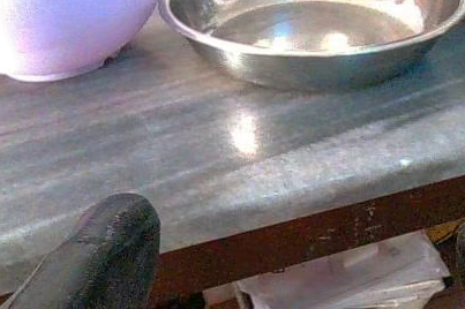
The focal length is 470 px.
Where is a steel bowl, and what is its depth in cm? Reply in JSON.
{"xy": [323, 19], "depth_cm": 26.7}
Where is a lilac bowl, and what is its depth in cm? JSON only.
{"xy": [34, 1], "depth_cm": 19.0}
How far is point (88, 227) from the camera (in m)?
0.081
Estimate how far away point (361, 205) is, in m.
0.192
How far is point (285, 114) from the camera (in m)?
0.212
